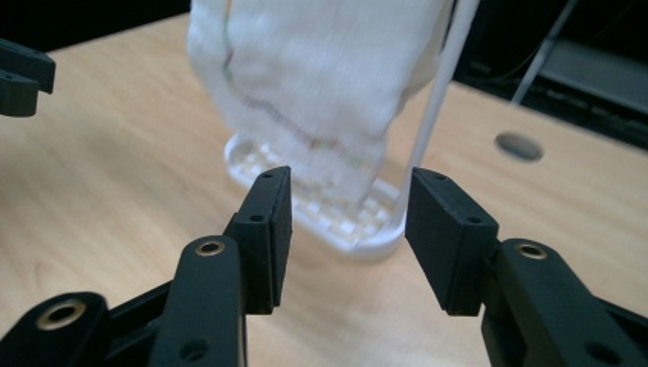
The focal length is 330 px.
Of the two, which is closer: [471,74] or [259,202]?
[259,202]

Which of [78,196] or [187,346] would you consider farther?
[78,196]

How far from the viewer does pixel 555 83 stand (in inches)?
67.29

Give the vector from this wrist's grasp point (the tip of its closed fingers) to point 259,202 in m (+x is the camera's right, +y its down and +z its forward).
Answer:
(-0.025, -0.004, -0.028)

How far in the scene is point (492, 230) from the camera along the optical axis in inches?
2.86

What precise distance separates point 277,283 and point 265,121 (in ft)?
0.494

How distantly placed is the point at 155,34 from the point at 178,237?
1.268 feet

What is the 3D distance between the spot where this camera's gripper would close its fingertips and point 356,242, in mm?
127

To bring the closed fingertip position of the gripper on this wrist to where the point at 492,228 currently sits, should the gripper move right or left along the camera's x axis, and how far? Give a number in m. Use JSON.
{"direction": "right", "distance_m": 0.028}

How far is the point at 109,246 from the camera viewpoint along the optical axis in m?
0.238

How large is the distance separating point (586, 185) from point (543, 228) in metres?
0.089

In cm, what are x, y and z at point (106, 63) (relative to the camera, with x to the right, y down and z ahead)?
(-27.9, -15.6, 42.5)

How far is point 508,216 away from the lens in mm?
285

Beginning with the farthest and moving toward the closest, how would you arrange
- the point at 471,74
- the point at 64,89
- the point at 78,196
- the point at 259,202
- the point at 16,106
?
the point at 471,74 → the point at 64,89 → the point at 78,196 → the point at 16,106 → the point at 259,202

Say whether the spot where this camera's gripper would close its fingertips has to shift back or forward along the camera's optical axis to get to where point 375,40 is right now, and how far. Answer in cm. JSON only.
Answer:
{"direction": "forward", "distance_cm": 3.9}

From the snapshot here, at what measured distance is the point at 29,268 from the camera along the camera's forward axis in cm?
22.3

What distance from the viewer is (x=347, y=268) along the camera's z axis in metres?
0.239

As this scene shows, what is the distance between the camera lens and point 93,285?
218 mm

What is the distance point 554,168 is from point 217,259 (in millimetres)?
372

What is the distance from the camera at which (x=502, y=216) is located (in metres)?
0.284

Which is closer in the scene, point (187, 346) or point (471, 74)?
point (187, 346)

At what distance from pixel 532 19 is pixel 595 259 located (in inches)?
70.81

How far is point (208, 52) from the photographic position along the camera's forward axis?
19.6cm

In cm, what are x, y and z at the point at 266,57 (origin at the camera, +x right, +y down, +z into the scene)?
(-3.1, -6.9, 18.1)

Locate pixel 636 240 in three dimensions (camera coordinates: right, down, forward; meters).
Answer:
(0.262, 0.047, 0.275)

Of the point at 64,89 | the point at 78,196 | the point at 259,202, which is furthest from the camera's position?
the point at 64,89

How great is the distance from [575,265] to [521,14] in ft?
6.038
